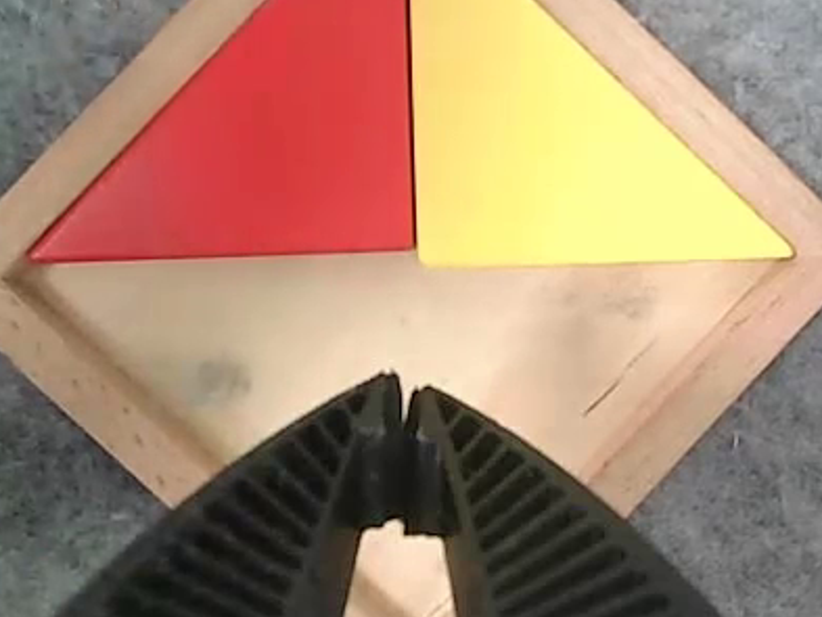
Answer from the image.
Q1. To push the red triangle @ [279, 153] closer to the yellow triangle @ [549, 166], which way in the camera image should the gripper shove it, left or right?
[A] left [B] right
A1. [B] right

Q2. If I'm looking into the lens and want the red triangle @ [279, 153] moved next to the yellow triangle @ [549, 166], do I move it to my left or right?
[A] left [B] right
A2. [A] left

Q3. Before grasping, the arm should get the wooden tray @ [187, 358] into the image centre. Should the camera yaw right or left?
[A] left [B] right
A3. [A] left

